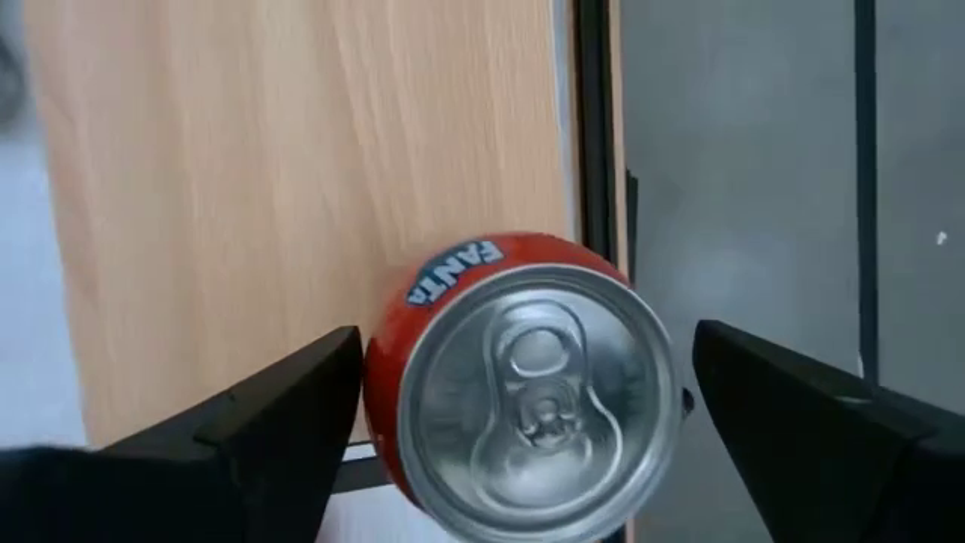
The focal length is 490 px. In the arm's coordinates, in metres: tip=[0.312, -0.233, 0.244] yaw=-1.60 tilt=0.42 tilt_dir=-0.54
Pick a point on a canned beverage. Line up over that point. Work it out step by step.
Canned beverage: at (523, 409)
Going straight down, the gripper lands at: (527, 354)
Gap right in the picture: about -0.007 m
Gap up in the picture: about -0.007 m
Picture right, in the arm's axes = (cos(yaw), sin(yaw)) = (cos(-1.60), sin(-1.60)) = (-0.029, -1.000)
Picture up, in the arm's axes = (-sin(yaw), cos(yaw)) = (1.000, -0.029)
Move = gap right * picture right + gap up * picture up = -0.007 * (-0.029, -1.000) + (-0.007) * (1.000, -0.029) = (-0.007, 0.007) m
Goal = tip + move = (0.312, -0.233) + (-0.007, 0.007) = (0.305, -0.226) m
Distance to move = sqrt((-0.007)^2 + 0.007^2) = 0.010 m
Lined up to begin with (within 0.02 m)? 0.010 < 0.02, so yes
